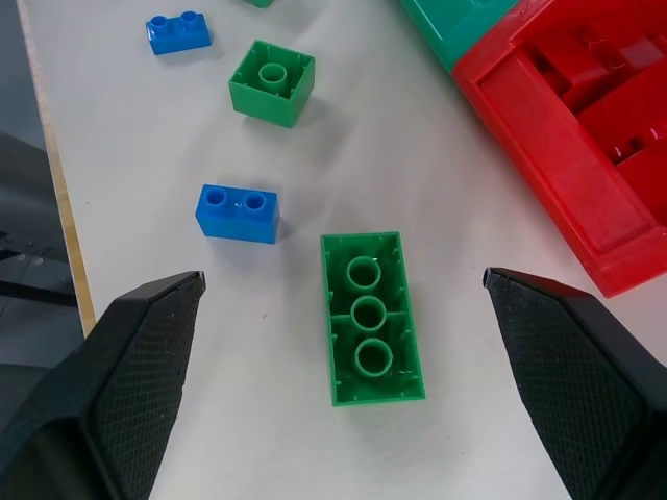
Determine whether the surface at x=385, y=413 is positioned farther from the camera than the surface at x=434, y=30. Yes or no?
Answer: No.
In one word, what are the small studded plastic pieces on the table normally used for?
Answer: Building
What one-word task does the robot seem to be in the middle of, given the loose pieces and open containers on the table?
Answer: Sorting
In three-dimensional space, how far apart are the surface at x=385, y=413 and the longer green block seen at x=371, y=318? No need to be exact. Say it as you would aloud.
Answer: Four centimetres.
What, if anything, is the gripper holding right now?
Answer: Nothing, it's open and empty
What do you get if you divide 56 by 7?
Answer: Dividing 56 by 7 gives 8.
